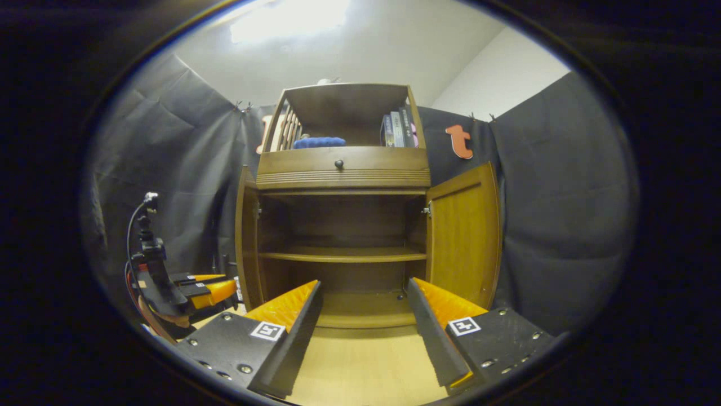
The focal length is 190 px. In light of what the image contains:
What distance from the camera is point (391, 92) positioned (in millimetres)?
702

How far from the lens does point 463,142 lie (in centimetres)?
101.3

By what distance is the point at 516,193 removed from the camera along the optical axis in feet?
2.672

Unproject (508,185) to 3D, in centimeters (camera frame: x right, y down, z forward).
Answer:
(95.4, -16.4, 87.5)

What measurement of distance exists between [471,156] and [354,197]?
912 mm

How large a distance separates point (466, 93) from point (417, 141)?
178.1 cm

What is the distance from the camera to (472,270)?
281 millimetres

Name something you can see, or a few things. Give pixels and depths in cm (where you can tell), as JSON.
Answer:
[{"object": "light wooden floor", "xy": [360, 361]}, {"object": "small dark knob", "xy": [339, 164], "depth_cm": 51.0}]

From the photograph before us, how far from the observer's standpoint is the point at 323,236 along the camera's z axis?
846 millimetres

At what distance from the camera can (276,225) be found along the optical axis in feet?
2.090

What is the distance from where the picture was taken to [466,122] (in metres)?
1.065

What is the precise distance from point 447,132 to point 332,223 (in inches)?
39.25

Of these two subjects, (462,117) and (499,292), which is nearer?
(499,292)

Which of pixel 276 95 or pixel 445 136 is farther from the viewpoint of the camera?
pixel 276 95

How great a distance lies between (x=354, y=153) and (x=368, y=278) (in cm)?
66.0

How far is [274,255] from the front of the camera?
48.4 cm

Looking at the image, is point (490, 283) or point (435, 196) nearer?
point (490, 283)

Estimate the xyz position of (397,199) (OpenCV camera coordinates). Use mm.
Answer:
(137, -35, 668)
